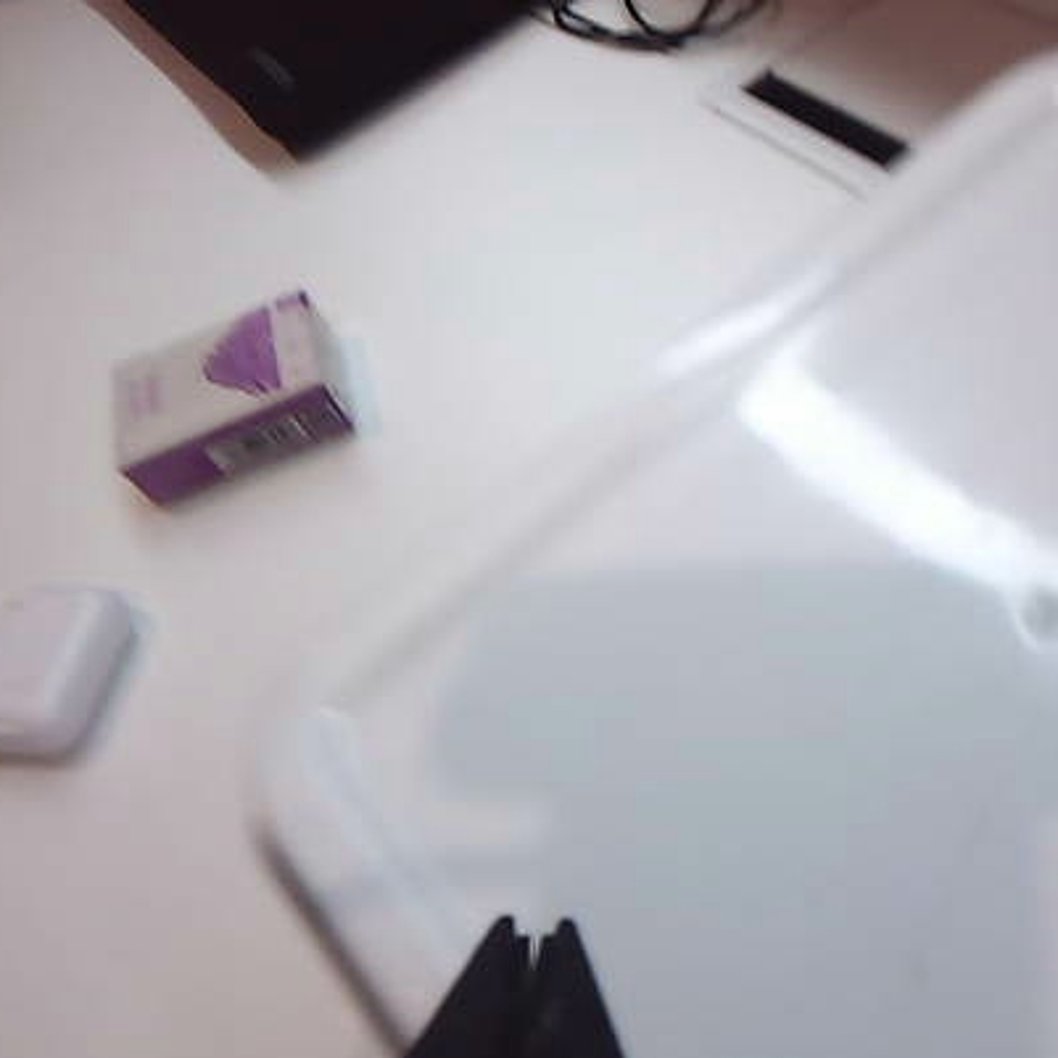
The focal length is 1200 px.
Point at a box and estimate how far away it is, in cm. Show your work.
Position in the image: (230, 394)
Edge pixels: (198, 337), (252, 474)
Apparent size = sqrt((252 - 198)**2 + (474 - 337)**2) = 147 px
Real size ~ 5.5 cm
Depth = focal length * real size / apparent size = 1200 * 5.5 / 147 = 44.9 cm
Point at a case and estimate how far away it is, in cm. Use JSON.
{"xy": [43, 668], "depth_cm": 36.2}
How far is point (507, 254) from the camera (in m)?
0.46
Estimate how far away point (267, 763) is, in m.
0.35
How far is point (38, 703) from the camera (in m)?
0.36
